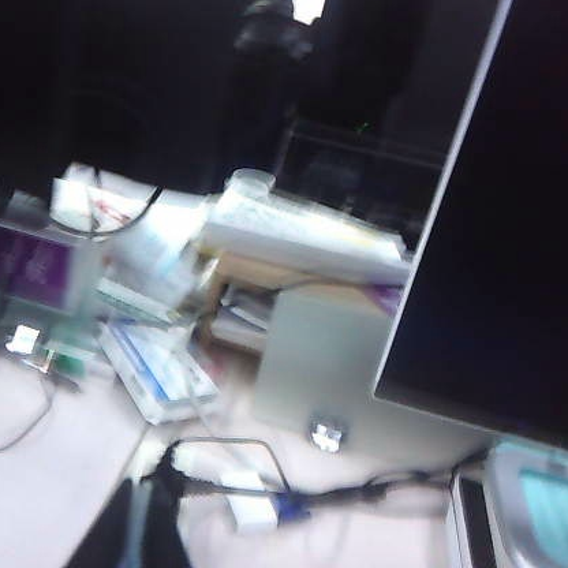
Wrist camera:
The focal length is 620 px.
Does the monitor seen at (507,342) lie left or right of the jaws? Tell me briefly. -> It's right for the monitor seen at (507,342).
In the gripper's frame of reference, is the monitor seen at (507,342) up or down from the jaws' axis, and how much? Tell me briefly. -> The gripper should go 0.187 m down.
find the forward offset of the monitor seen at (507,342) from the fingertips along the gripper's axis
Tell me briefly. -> Around 0.278 m to go.
